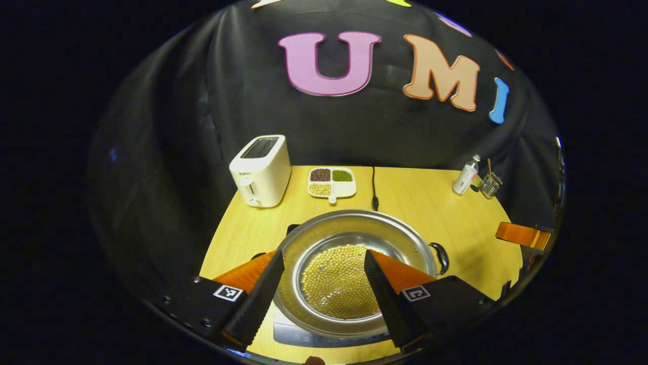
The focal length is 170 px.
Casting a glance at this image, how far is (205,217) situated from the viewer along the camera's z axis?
0.558 m

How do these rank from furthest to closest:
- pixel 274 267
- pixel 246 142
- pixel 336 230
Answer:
pixel 246 142
pixel 336 230
pixel 274 267

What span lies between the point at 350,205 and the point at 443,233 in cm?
30.5

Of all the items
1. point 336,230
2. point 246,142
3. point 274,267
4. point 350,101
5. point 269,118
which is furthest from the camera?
point 246,142

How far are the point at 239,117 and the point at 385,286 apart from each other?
24.85 inches

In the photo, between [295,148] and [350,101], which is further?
[295,148]

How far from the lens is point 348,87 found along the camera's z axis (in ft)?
1.304

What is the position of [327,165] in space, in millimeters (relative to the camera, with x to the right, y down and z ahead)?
(13, -90, 628)

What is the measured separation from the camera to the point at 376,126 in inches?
19.14

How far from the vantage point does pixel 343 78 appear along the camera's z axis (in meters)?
0.376

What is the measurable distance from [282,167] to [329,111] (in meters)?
0.251

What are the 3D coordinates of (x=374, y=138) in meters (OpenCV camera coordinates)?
(0.175, -0.187, 0.520)

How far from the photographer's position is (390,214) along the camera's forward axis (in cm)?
43.8

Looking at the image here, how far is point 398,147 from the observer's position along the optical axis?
53.6 centimetres

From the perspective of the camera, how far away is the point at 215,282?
2.41 inches

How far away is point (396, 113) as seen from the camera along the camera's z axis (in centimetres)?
43.7

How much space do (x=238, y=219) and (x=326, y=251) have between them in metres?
0.284

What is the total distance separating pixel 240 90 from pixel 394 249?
675 millimetres

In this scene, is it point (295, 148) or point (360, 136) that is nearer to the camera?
point (360, 136)

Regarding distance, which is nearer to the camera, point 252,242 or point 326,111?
point 252,242

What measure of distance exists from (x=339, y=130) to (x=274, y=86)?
0.904ft

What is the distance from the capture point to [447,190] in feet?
1.659

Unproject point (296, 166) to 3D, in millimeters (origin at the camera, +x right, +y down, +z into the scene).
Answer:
(-109, -89, 631)
